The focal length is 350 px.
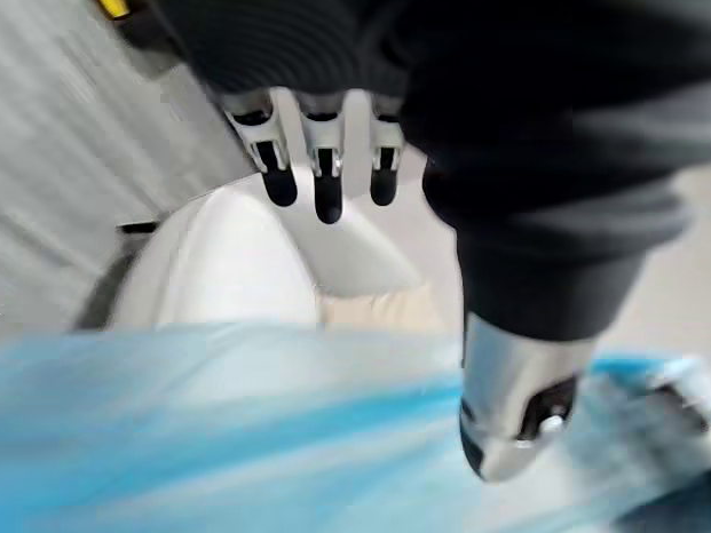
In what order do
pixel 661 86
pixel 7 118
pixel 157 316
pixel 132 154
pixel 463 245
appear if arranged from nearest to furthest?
pixel 661 86
pixel 463 245
pixel 157 316
pixel 7 118
pixel 132 154

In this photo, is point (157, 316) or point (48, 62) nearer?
point (157, 316)

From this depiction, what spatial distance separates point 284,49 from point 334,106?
6.7cm

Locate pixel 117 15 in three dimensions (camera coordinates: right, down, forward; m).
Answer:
(-0.699, -0.737, 1.042)

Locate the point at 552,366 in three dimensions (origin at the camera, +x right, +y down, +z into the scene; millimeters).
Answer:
(35, 18, 61)

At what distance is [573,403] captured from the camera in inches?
2.71

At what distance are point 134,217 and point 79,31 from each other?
521 mm

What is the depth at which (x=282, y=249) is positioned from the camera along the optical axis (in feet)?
2.959

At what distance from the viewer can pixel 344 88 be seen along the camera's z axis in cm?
7.1

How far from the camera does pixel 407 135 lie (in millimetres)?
61

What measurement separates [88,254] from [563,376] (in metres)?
1.001

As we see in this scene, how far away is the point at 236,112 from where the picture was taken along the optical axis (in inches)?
4.87

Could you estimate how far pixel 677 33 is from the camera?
0.117 ft

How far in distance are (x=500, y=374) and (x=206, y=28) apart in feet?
0.278

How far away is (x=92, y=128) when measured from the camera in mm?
924

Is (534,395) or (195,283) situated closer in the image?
(534,395)

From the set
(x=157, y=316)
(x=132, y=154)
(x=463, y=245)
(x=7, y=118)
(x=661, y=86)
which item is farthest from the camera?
(x=132, y=154)

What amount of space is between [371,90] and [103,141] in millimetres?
1154

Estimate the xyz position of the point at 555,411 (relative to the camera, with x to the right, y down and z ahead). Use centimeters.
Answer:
(4.1, 2.9, 6.9)

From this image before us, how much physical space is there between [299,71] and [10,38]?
1.125 metres

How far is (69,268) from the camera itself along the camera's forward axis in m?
0.765

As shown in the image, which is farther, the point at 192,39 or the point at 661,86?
the point at 192,39

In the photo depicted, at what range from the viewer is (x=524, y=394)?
0.220 ft
